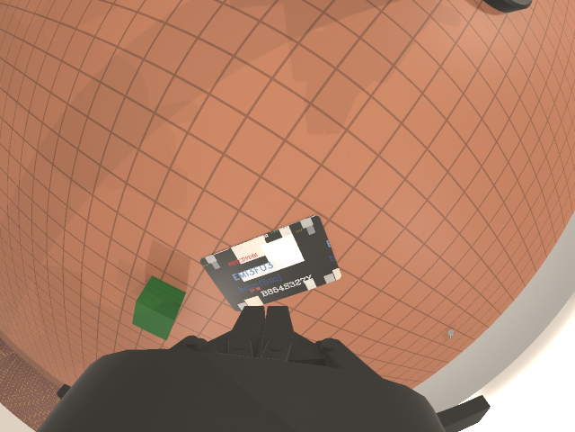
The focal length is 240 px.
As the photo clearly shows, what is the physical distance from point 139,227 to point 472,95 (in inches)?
9.64

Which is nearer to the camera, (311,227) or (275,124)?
(275,124)

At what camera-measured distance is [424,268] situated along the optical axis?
17.1cm

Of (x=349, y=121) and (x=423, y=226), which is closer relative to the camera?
(x=349, y=121)

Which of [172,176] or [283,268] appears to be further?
[283,268]

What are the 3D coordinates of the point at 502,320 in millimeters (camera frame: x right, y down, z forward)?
(2001, 973, 1494)

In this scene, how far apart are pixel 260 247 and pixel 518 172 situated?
0.733 ft

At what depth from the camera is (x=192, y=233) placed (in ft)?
0.49

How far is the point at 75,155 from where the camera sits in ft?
0.40

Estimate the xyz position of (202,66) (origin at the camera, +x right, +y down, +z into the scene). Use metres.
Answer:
(-0.046, -0.081, 0.110)

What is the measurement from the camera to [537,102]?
114 millimetres

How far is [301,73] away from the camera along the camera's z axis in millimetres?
115

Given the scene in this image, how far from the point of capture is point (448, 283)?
0.18m

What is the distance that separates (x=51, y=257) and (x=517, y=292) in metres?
0.53

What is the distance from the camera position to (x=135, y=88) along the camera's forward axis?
111 millimetres

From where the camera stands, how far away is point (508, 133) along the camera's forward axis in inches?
5.00

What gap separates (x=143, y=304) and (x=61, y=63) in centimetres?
18.4
